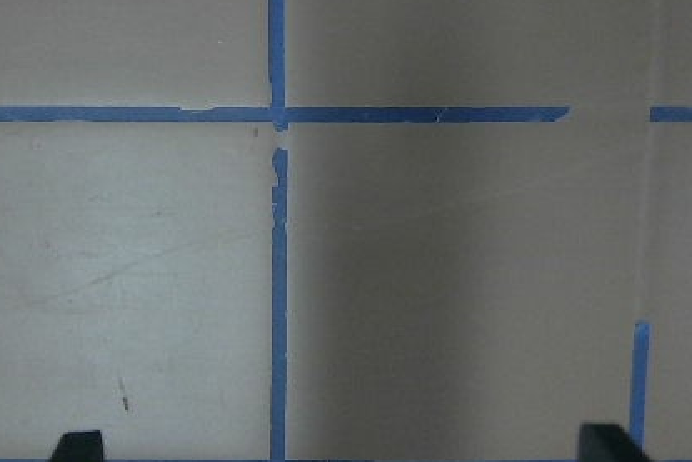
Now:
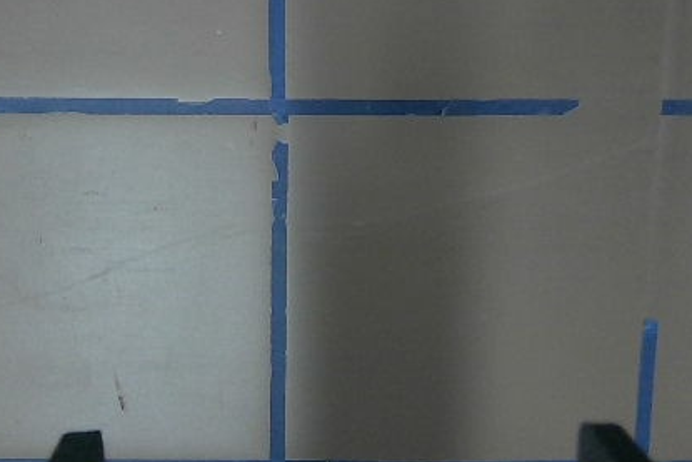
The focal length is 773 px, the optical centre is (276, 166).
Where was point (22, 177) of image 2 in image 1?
[30, 183]
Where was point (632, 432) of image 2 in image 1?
[629, 432]
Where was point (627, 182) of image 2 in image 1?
[618, 187]
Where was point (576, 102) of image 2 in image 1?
[566, 109]
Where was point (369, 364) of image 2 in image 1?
[367, 365]
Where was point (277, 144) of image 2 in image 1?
[277, 150]
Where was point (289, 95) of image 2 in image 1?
[288, 103]
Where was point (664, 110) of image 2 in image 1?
[652, 117]
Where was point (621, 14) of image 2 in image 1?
[609, 23]
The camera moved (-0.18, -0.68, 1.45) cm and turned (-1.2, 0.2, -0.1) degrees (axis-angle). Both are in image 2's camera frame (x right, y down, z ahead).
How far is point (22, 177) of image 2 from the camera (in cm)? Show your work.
Same point in image 1: (30, 183)
Lens distortion: small
Without the rotation = (30, 183) rotated by (1.2, -0.2, 0.1) degrees = (27, 166)
Shift in y = 166 − 177 = -11 px
Pixels from centre = 166 − 166 = 0 px
Depth = (focal length × move down − pixels from centre × move ahead) ÷ shift = (773 × (-0.68) − 0 × 1.45) ÷ (-11) = (-525.64 − 0) ÷ (-11) = -525.64 ÷ (-11) = 47.8 cm
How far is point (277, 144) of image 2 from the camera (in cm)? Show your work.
Same point in image 1: (277, 150)
Lens distortion: small
Without the rotation = (277, 150) rotated by (1.2, -0.2, 0.1) degrees = (274, 134)
Shift in y = 134 − 144 = -10 px
Pixels from centre = 134 − 166 = -32 px
Depth = (focal length × move down − pixels from centre × move ahead) ÷ shift = (773 × (-0.68) − (-32) × 1.45) ÷ (-10) = (-525.64 − (-46.4)) ÷ (-10) = -479.24 ÷ (-10) = 47.9 cm
